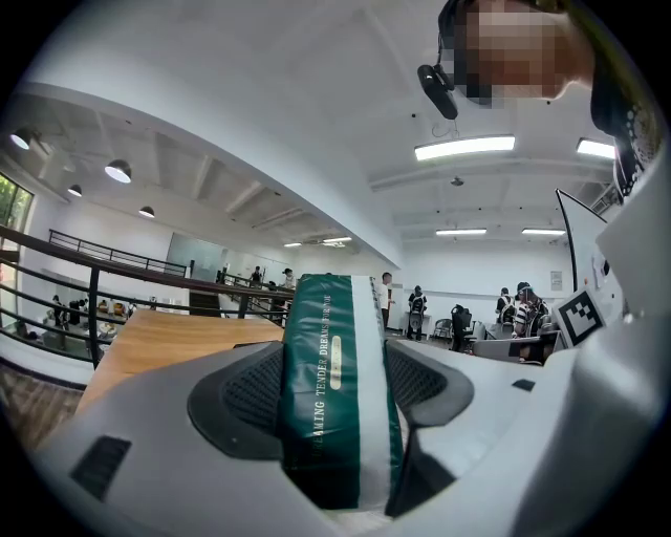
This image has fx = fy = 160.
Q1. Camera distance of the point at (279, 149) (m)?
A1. Around 1.54 m.

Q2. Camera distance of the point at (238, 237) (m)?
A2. Around 5.94 m.

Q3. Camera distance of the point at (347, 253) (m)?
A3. Around 6.39 m.

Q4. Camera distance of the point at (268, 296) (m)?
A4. Around 1.56 m.

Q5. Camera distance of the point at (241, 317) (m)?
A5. Around 1.32 m.

